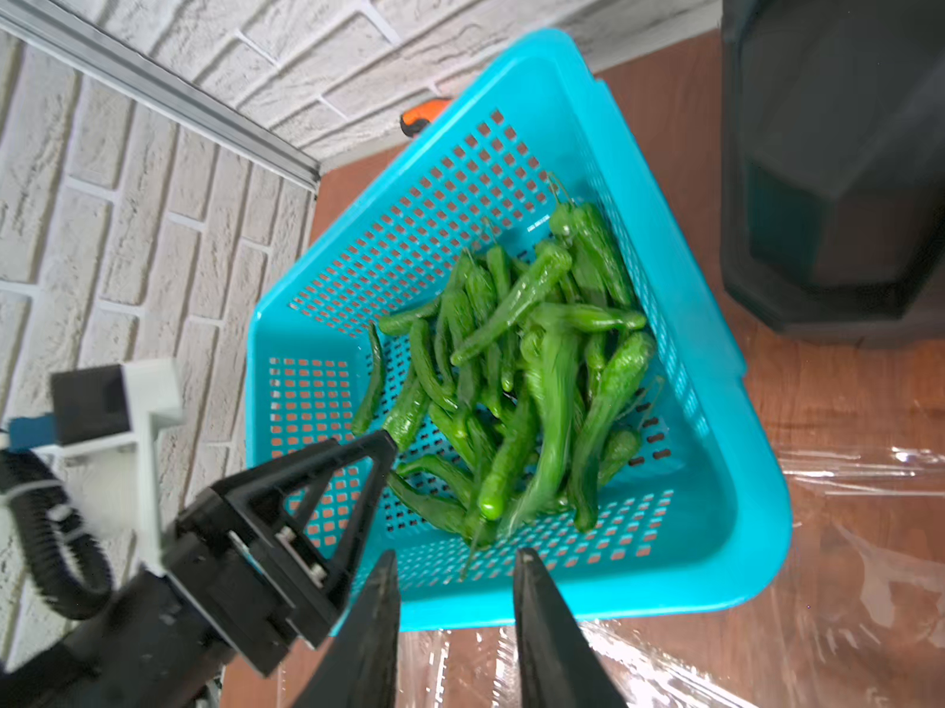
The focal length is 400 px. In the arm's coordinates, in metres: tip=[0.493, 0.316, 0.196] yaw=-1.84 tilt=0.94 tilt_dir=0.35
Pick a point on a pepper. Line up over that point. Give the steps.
Pepper: at (623, 374)
Spot straight below the gripper: (629, 521)
Gap right in the image ≈ -0.002 m
Gap up in the image ≈ 0.068 m
Image right, in the arm's axes = (cos(yaw), sin(yaw)) = (cos(-1.84), sin(-1.84)) = (-0.266, -0.964)
Image up, in the arm's axes = (-sin(yaw), cos(yaw)) = (0.964, -0.266)
Move = gap right * image right + gap up * image up = -0.002 * (-0.266, -0.964) + 0.068 * (0.964, -0.266) = (0.066, -0.016) m
New position = tip + move = (0.493, 0.316) + (0.066, -0.016) = (0.559, 0.300) m
Distance to move = sqrt(0.066^2 + (-0.016)^2) = 0.068 m
Lined up before the move (within 0.02 m)? 0.068 >= 0.02, so no
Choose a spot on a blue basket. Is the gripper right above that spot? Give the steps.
Blue basket: at (686, 544)
Spot straight below the gripper: (629, 521)
Gap right in the image ≈ 0.029 m
Gap up in the image ≈ -0.002 m
Image right, in the arm's axes = (cos(yaw), sin(yaw)) = (cos(-1.84), sin(-1.84)) = (-0.266, -0.964)
Image up, in the arm's axes = (-sin(yaw), cos(yaw)) = (0.964, -0.266)
Move = gap right * image right + gap up * image up = 0.029 * (-0.266, -0.964) + (-0.002) * (0.964, -0.266) = (-0.010, -0.027) m
New position = tip + move = (0.493, 0.316) + (-0.010, -0.027) = (0.483, 0.289) m
Distance to move = sqrt((-0.010)^2 + (-0.027)^2) = 0.029 m
Lined up (within 0.02 m)? 0.029 >= 0.02, so no
